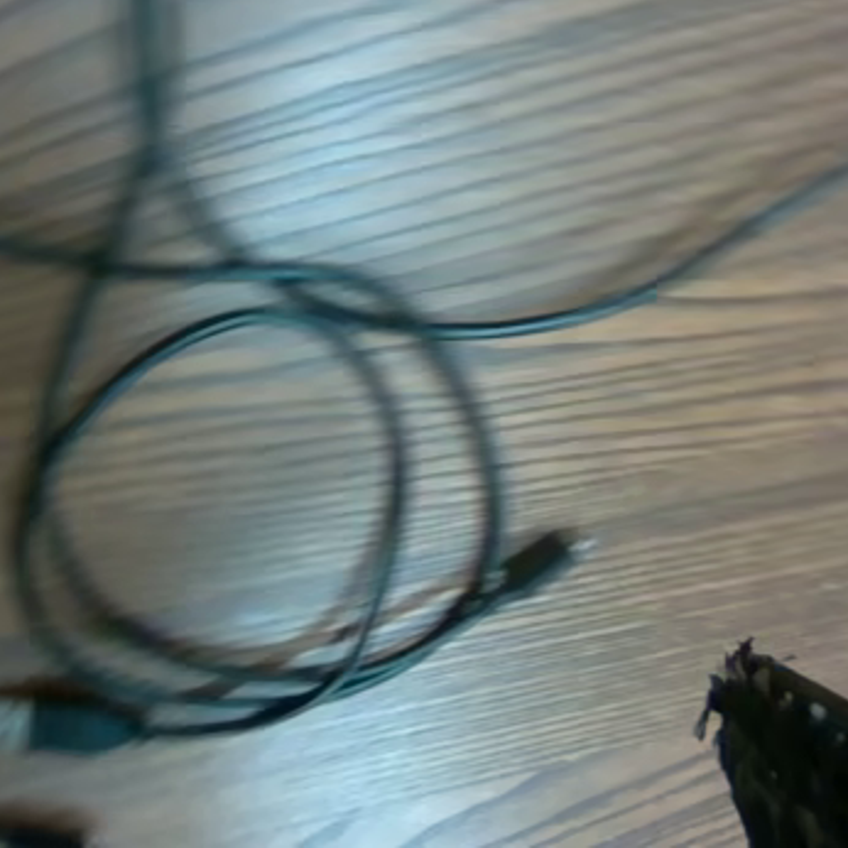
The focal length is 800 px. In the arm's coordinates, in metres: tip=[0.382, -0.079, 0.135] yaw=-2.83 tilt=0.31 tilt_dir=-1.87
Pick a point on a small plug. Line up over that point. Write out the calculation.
Small plug: pixel (552, 552)
Where the gripper would land: (254, 428)
Offset right in the picture ≈ 0.097 m
Offset up in the picture ≈ -0.046 m
Picture right, in the arm's axes = (cos(yaw), sin(yaw)) = (cos(-2.83), sin(-2.83)) = (-0.952, -0.307)
Picture up, in the arm's axes = (-sin(yaw), cos(yaw)) = (0.307, -0.952)
Move = offset right × picture right + offset up × picture up = 0.097 × (-0.952, -0.307) + (-0.046) × (0.307, -0.952) = (-0.106, 0.014) m
Goal = tip + move = (0.382, -0.079) + (-0.106, 0.014) = (0.276, -0.065) m
Distance to move = √((-0.106)² + 0.014²) = 0.107 m
Lined up before the move (within 0.02 m)? 0.107 ≥ 0.02, so no
